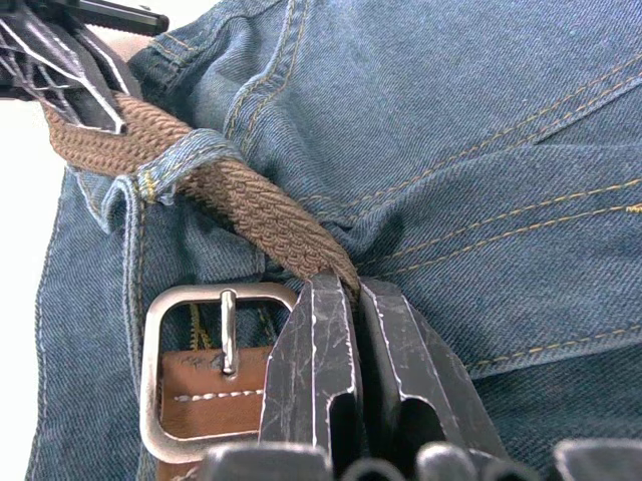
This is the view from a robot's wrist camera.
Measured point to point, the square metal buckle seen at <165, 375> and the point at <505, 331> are 8.1 centimeters apart.
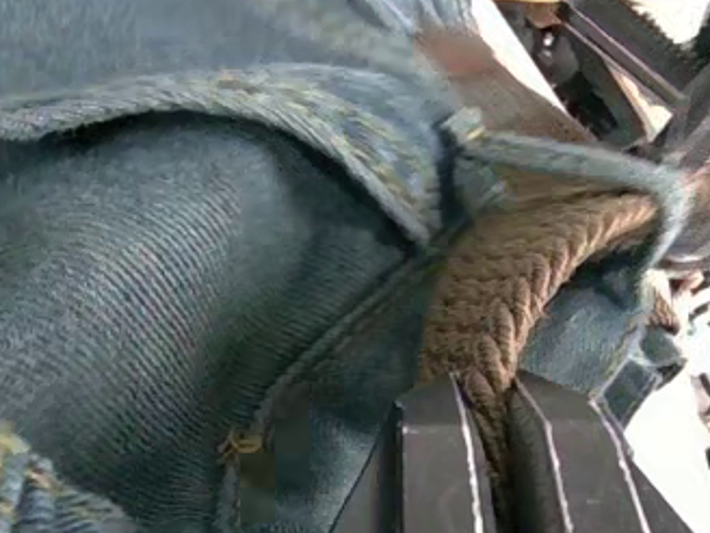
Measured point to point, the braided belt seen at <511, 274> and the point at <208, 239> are 4.4 centimeters apart.
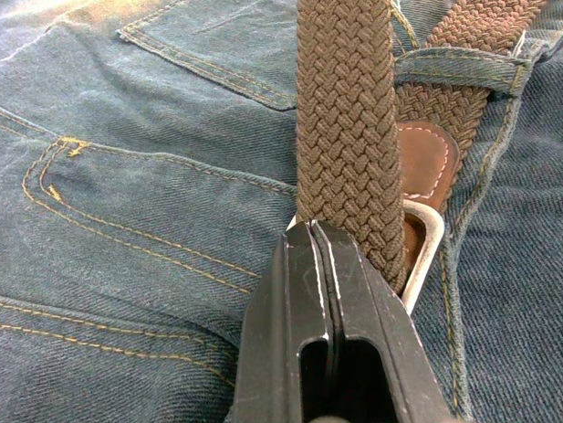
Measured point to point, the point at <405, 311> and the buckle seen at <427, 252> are 2.7 centimeters apart.
